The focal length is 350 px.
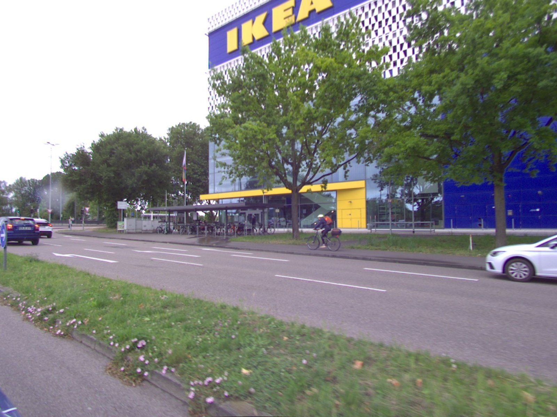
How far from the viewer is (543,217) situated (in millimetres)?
28786

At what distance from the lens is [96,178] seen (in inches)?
1340

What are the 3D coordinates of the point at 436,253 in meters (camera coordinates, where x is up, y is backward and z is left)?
(-2.01, -16.29, -7.12)

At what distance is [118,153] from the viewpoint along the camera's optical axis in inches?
1373

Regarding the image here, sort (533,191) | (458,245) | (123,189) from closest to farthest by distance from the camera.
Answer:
(458,245) < (533,191) < (123,189)

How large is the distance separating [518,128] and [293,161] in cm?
1290

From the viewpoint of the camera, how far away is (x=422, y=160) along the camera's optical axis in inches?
725

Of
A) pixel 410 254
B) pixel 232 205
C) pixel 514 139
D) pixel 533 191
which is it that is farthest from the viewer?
pixel 533 191

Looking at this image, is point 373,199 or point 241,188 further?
point 241,188

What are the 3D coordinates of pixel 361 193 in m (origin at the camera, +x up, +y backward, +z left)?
(1.59, -37.89, -8.89)

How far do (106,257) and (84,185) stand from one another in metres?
26.8

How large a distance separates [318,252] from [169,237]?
18639 millimetres

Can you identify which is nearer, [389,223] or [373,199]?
[389,223]

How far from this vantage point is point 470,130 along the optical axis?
1671 centimetres

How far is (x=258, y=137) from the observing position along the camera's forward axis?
18.9 meters

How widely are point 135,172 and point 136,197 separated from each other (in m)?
4.49

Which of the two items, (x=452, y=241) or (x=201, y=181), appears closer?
(x=452, y=241)

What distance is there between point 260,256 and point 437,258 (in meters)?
7.36

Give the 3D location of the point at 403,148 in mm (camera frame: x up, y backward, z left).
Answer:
(2752, -16715, -5838)

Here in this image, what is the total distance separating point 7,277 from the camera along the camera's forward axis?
709 cm

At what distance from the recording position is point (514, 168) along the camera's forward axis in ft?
54.9

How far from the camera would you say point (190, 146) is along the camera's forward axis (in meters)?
69.1

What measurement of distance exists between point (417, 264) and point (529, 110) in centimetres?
700
